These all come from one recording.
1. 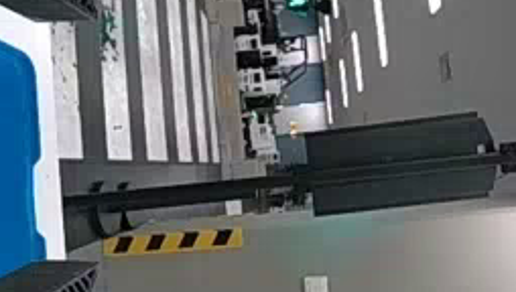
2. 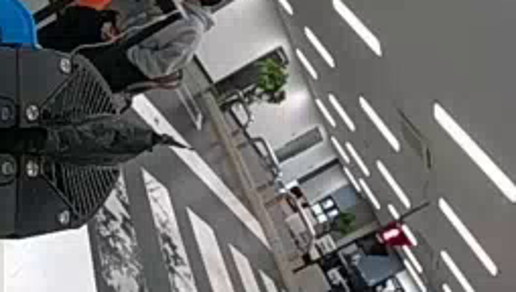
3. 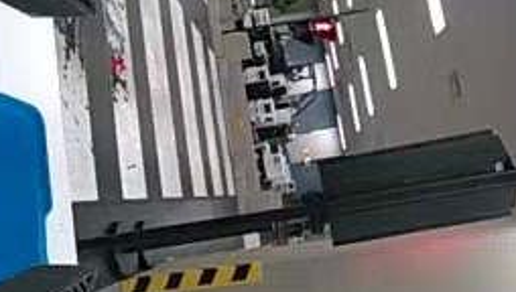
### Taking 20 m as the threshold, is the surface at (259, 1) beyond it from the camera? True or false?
false

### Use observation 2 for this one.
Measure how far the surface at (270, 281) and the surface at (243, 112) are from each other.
3.50 m

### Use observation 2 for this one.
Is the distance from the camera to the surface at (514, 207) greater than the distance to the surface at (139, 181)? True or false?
true

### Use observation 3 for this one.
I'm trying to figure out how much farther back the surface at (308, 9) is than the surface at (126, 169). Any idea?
4.77 m

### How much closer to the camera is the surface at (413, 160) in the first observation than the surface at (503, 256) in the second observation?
3.73 m

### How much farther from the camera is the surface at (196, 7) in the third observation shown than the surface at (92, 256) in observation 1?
3.68 m

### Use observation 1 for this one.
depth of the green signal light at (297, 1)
7.16 m

